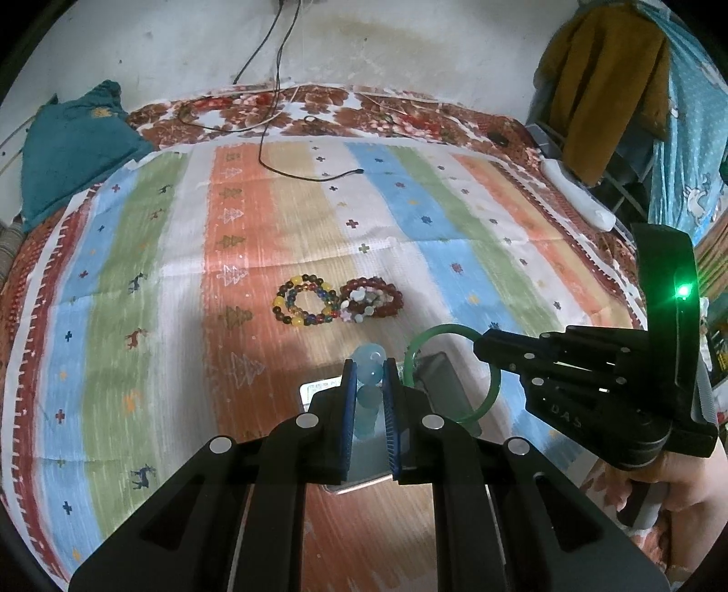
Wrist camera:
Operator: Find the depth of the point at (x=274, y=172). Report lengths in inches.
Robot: 19.2 in
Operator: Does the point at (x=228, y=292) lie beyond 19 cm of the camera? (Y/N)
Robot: Y
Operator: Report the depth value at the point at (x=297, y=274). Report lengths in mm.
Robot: 358 mm
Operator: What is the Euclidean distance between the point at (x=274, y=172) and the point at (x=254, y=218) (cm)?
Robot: 14.8 cm
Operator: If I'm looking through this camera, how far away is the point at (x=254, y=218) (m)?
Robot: 0.404 m
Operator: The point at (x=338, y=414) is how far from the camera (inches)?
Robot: 3.3 in
